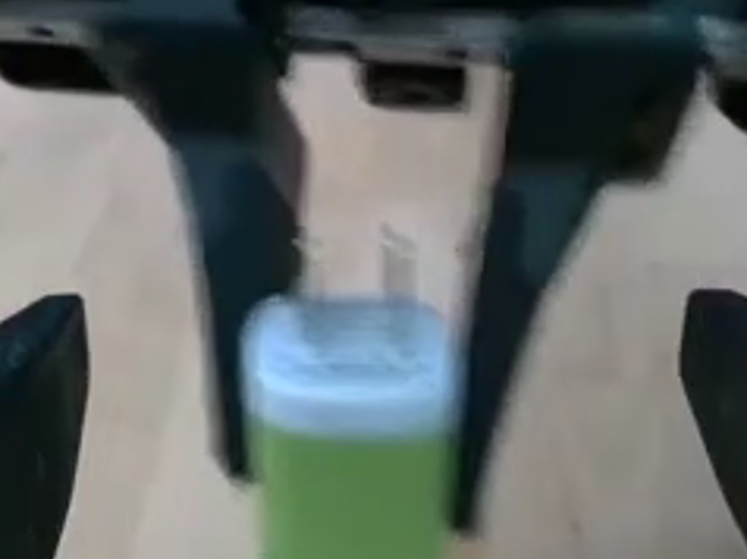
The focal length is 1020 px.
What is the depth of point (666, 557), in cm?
25.5
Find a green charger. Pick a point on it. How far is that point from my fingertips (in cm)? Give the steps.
Where the fingertips would meet: at (382, 326), depth ≈ 11.0 cm
Green charger: at (353, 369), depth ≈ 14.5 cm
Forward = object depth - fingertip depth = 14.5 - 11.0 = 3.5 cm
Right of the fingertips ≈ -0.1 cm
Down from the fingertips ≈ 1.2 cm
Distance = sqrt(forward^2 + right^2 + down^2) = sqrt(3.5^2 + (-0.1)^2 + 1.2^2) = 3.7 cm
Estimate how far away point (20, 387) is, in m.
0.085
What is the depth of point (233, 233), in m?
0.167
